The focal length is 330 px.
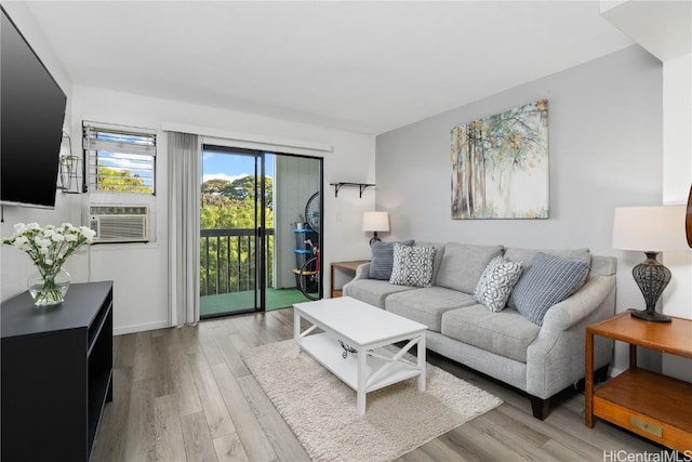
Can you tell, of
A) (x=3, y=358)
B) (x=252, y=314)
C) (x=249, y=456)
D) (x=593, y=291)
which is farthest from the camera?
(x=252, y=314)

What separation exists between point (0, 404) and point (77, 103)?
2896 millimetres

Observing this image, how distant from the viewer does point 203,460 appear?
1.57 m

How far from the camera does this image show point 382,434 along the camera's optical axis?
68.8 inches

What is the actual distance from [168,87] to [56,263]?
2132 millimetres

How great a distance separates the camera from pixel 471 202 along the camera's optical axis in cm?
341

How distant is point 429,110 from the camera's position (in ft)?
12.2

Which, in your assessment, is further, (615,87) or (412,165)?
(412,165)

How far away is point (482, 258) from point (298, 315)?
174 centimetres

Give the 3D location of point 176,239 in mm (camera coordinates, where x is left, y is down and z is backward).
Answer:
(1756, 90, -3438)

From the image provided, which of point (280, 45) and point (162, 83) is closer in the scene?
point (280, 45)

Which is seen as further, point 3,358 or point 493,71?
point 493,71

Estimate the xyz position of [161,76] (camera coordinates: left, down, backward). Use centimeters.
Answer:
(158, -132, -283)

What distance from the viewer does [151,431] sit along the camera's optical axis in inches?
70.0

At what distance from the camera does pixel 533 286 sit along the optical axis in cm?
226

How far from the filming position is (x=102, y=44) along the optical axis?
7.67ft

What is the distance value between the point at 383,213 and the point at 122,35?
311 centimetres

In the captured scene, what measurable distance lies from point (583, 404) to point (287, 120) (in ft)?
12.6

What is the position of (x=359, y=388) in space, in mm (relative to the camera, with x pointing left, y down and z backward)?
(-77, 904, -1896)

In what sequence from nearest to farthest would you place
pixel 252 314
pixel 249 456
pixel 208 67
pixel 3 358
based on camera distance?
pixel 3 358 → pixel 249 456 → pixel 208 67 → pixel 252 314

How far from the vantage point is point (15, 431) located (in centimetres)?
116

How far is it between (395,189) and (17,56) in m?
3.69

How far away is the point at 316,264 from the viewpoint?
4883mm
